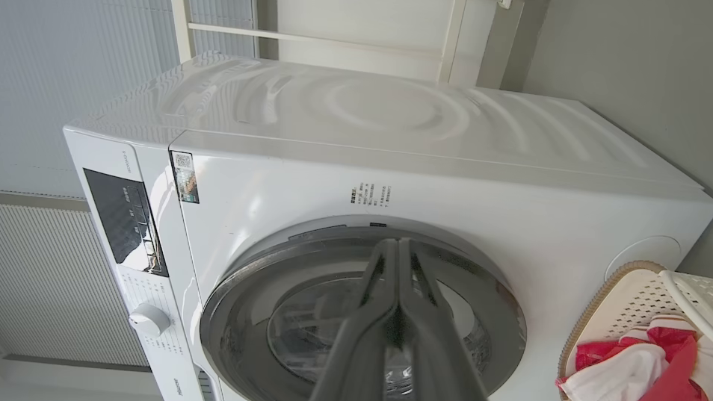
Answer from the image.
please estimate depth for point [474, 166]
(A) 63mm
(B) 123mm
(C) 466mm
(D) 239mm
C

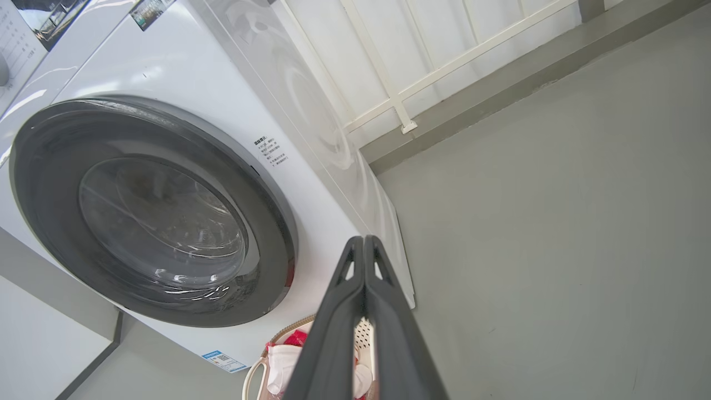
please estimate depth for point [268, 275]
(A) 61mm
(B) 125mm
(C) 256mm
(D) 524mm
D

